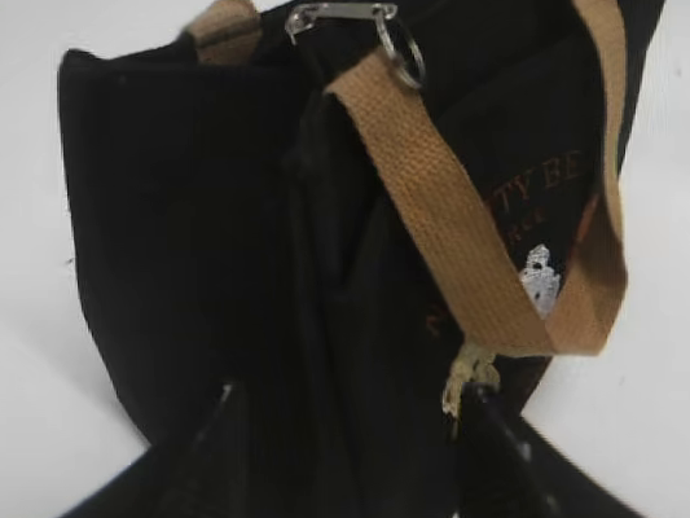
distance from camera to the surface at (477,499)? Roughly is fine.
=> 0.10 m.
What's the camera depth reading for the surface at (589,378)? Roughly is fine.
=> 0.32 m.
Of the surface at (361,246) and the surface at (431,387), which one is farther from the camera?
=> The surface at (431,387).
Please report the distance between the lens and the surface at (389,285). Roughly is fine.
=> 0.19 m.
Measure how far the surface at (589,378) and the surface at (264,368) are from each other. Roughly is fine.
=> 0.19 m.
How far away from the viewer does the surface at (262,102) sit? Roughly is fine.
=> 0.18 m.
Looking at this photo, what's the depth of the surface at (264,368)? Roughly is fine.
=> 0.20 m.
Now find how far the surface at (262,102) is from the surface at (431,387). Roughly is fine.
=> 0.12 m.
